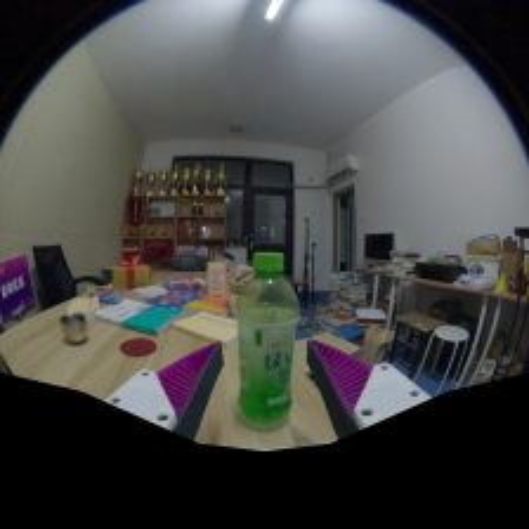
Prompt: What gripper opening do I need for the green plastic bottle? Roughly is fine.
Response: About 49 mm

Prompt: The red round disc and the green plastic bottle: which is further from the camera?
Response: The red round disc

